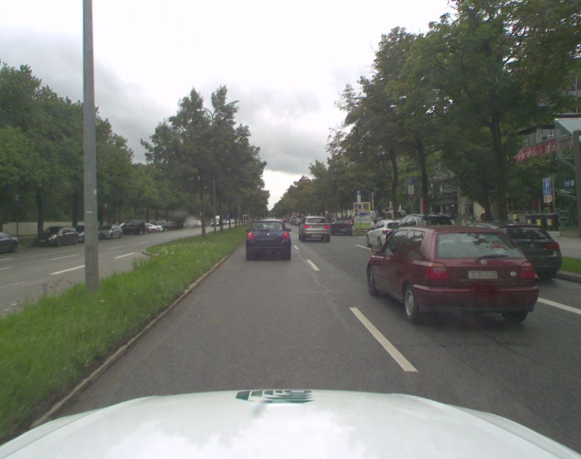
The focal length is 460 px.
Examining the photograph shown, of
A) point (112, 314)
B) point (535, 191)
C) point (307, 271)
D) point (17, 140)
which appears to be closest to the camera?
point (112, 314)

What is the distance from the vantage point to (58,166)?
34.0m

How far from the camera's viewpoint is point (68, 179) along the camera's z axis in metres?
33.8

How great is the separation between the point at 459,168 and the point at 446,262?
51.6 metres

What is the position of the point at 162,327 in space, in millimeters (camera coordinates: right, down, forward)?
(-1863, 1382, 6633)

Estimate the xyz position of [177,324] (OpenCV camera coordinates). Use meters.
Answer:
(-1.68, 1.37, 6.76)

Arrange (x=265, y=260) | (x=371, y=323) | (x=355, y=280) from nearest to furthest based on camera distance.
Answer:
(x=371, y=323) < (x=355, y=280) < (x=265, y=260)

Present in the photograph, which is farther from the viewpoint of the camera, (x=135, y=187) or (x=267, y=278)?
(x=135, y=187)

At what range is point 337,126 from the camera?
32.3m

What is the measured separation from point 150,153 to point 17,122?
14.0m

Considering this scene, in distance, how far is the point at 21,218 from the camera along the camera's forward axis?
2246 inches

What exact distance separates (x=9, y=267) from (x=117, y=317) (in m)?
13.8

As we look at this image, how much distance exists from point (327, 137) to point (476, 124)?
1740 centimetres

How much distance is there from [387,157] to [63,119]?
2706cm

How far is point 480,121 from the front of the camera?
16763mm

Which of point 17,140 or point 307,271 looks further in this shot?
point 17,140

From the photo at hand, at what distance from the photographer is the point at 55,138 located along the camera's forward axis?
37.2 metres

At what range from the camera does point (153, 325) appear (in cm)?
648

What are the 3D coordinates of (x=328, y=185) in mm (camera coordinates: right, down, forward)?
(3959, -4678, 49471)

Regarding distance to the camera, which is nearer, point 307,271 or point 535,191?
point 307,271

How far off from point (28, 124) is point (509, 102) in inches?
1243

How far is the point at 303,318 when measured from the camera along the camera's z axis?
7090mm

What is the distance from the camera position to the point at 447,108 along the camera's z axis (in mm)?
15701
